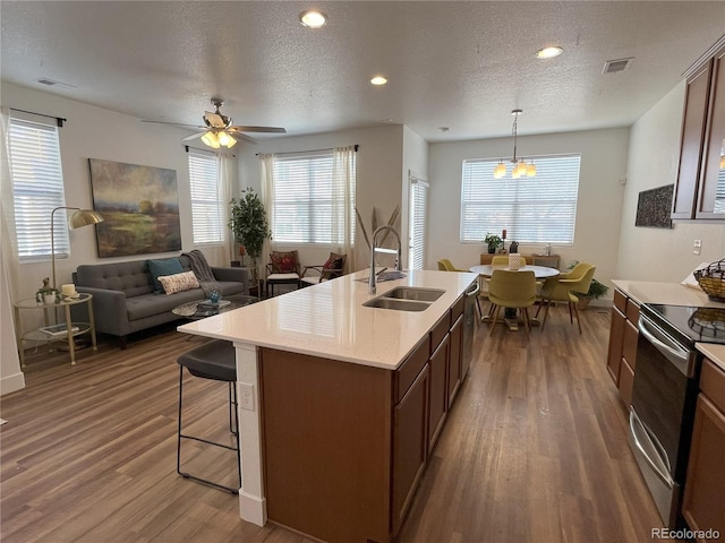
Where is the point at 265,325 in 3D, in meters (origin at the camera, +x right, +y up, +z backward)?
(-0.47, -0.26, -1.81)

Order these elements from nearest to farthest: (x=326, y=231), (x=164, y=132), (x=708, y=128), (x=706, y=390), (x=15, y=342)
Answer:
1. (x=706, y=390)
2. (x=708, y=128)
3. (x=15, y=342)
4. (x=164, y=132)
5. (x=326, y=231)

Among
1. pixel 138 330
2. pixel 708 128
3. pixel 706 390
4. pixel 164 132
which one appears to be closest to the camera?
pixel 706 390

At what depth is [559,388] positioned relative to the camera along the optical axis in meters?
3.15

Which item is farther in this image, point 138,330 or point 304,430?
point 138,330

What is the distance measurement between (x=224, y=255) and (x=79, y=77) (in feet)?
11.1

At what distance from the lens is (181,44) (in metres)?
2.80

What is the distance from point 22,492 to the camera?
6.40ft

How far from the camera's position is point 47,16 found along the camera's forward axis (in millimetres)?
2404

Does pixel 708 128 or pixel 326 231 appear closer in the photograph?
pixel 708 128

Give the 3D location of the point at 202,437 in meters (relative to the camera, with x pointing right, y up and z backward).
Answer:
(-1.06, -1.09, -2.44)

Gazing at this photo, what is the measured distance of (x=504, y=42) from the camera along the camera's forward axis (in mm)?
2734

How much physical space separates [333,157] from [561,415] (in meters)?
4.66

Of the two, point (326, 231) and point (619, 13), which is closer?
point (619, 13)

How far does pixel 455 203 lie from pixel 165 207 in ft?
15.3

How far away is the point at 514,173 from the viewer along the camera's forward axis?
482 cm

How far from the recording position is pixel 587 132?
5617 millimetres

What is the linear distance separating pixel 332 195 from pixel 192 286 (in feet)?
8.26

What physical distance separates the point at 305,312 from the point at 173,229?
421cm

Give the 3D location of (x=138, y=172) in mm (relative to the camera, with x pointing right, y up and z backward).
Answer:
(-2947, 1306, -4875)

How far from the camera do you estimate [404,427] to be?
1.58 metres

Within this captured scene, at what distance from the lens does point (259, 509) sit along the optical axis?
5.68ft

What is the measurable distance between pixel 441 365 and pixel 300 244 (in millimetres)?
4597
